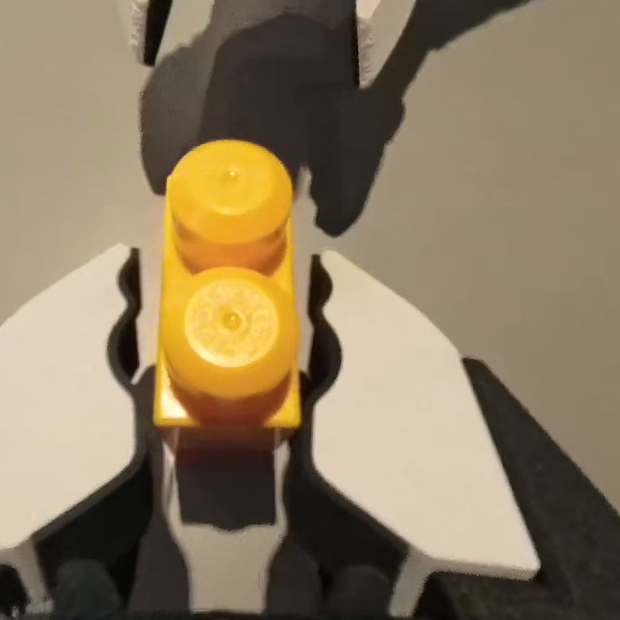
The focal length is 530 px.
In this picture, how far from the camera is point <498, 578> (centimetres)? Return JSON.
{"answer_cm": 6.6}
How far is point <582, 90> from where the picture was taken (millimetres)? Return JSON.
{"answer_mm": 276}
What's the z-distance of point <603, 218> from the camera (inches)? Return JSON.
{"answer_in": 9.9}
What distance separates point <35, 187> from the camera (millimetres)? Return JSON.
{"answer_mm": 203}
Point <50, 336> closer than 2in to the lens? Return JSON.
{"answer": false}
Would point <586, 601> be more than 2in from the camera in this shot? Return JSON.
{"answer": true}
